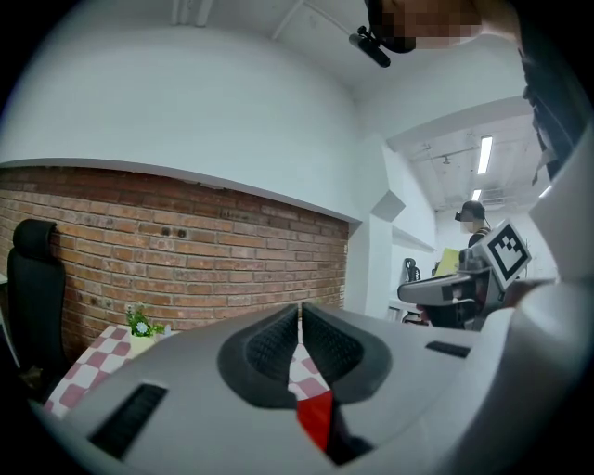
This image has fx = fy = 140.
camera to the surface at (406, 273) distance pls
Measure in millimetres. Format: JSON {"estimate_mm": 1929}
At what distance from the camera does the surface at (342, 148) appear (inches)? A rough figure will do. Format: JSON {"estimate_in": 36}
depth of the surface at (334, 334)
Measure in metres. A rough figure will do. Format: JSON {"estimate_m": 0.07}
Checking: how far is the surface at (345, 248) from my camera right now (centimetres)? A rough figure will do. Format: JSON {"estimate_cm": 107}
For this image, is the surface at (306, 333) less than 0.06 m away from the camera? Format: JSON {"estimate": false}
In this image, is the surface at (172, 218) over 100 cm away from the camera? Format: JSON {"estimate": false}
